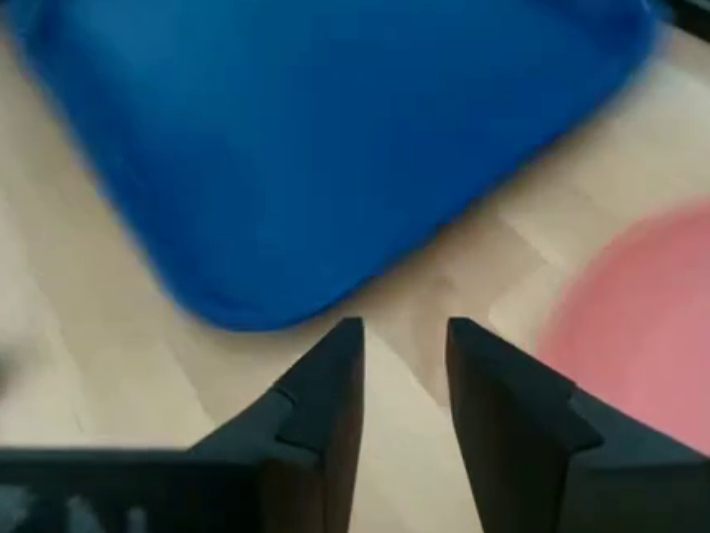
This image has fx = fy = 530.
the point at (195, 437) z distance from camera:
25.6 centimetres.
the point at (18, 202) distance from the point at (104, 151):
6.6 centimetres.
straight-line distance the point at (533, 207) to the point at (584, 141):
5.6 centimetres.
closest between the point at (656, 171) and the point at (614, 437):
The point at (614, 437).
est. distance the point at (656, 171) to the point at (195, 437):
27.8 centimetres.
range to the point at (584, 141):
30.6 centimetres.
